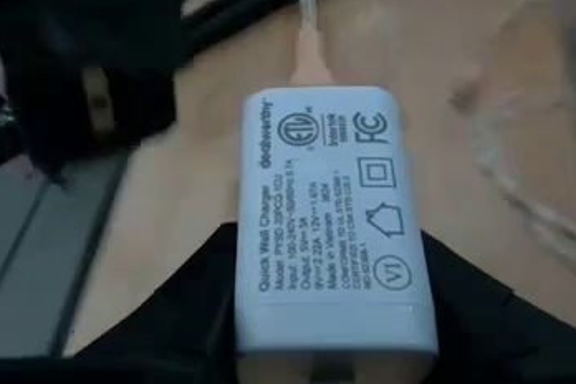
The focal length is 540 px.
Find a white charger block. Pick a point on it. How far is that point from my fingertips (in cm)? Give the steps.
Where the fingertips would meet: at (317, 247), depth: about 10.9 cm
White charger block: at (335, 316), depth: about 7.1 cm
Ahead = object depth - fingertip depth = 7.1 - 10.9 = -3.8 cm
Right of the fingertips: about -0.1 cm
Down from the fingertips: about 0.3 cm
Distance = sqrt(ahead^2 + right^2 + down^2) = sqrt((-3.8)^2 + (-0.1)^2 + 0.3^2) = 3.8 cm
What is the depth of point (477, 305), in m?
0.07
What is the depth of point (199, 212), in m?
0.37
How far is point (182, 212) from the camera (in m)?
0.38
